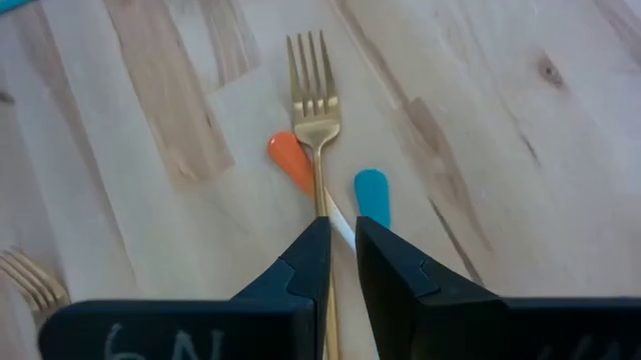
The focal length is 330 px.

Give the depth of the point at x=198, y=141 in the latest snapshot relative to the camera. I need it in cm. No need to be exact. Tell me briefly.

20cm from the camera.

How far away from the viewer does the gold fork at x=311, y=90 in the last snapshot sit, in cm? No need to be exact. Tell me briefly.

Depth: 19cm.

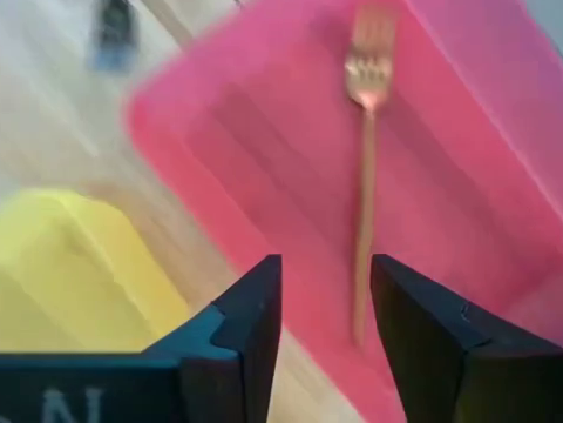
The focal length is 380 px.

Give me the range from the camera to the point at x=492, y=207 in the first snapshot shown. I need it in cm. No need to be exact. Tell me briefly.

Around 16cm.

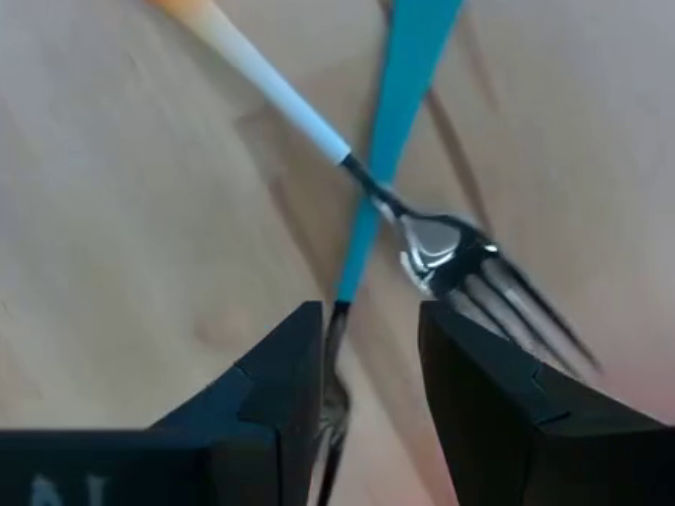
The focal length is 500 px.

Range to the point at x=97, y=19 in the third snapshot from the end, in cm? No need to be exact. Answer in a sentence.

That's 22cm.

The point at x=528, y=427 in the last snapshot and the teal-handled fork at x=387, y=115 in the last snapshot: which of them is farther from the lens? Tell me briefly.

Farther: the teal-handled fork at x=387, y=115 in the last snapshot

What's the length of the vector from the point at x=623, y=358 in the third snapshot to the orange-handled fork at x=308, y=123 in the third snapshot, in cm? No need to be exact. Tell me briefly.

Just about 11cm.

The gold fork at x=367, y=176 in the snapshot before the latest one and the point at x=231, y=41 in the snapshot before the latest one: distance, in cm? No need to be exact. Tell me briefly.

Approximately 12cm.

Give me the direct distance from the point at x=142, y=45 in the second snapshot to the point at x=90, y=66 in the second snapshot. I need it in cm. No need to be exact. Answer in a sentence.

It's about 4cm.

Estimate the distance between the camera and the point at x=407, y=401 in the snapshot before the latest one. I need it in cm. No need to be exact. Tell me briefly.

8cm or so.

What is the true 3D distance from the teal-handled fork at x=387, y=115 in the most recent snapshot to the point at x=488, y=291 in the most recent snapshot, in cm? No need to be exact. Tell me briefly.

5cm

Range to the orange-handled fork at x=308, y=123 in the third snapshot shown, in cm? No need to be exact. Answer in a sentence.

I'd say 12cm.

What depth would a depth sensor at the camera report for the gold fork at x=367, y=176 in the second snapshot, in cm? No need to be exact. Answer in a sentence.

I'd say 25cm.

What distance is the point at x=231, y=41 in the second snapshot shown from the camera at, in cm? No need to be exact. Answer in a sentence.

I'd say 25cm.

